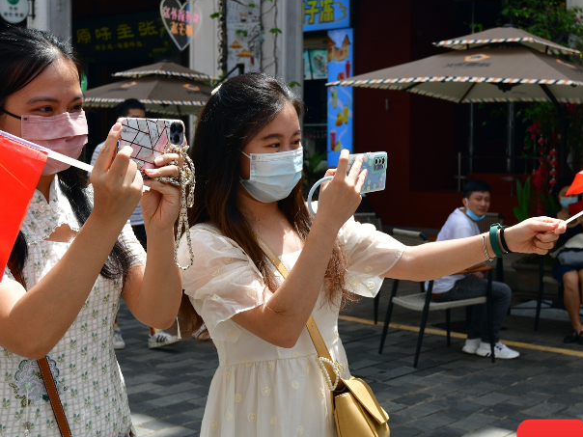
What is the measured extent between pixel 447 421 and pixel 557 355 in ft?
6.79

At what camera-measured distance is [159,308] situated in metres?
1.89

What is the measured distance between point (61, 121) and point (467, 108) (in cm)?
1242

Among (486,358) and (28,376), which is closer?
(28,376)

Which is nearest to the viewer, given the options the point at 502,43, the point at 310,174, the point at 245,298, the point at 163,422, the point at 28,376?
the point at 28,376

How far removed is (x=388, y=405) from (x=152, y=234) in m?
3.57

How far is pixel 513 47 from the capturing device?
7300 mm

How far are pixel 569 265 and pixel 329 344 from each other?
5407mm

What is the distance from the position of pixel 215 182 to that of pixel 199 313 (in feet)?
1.30

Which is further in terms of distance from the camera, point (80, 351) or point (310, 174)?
point (310, 174)

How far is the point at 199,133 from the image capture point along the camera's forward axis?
236 cm

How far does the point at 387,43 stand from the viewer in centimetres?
1333

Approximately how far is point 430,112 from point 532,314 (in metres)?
6.24

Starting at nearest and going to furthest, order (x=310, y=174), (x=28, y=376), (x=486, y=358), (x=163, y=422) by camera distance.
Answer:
(x=28, y=376) → (x=163, y=422) → (x=486, y=358) → (x=310, y=174)

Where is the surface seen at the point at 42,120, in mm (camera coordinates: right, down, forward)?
(-603, -239, 1810)

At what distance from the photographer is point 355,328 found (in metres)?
7.29

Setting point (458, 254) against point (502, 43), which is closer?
point (458, 254)

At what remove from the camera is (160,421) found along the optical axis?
15.3 ft

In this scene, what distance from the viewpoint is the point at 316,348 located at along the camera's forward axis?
221 cm

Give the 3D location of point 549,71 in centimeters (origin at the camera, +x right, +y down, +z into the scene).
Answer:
(227, -129, 665)

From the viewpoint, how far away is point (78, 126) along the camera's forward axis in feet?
6.17

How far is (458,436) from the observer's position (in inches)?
175

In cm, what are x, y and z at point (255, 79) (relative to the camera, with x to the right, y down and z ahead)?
(-11, -42, 227)
